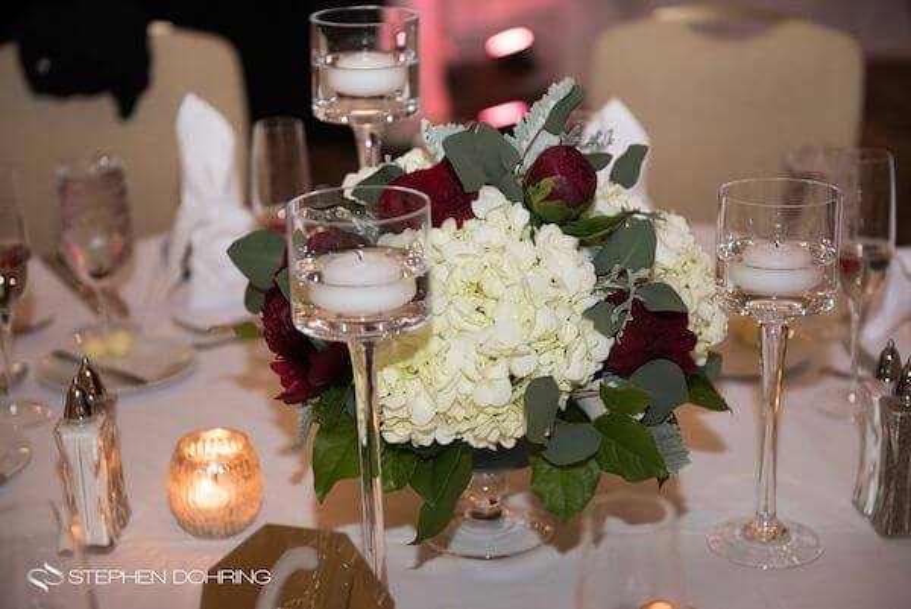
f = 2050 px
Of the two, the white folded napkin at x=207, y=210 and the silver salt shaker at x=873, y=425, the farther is the white folded napkin.
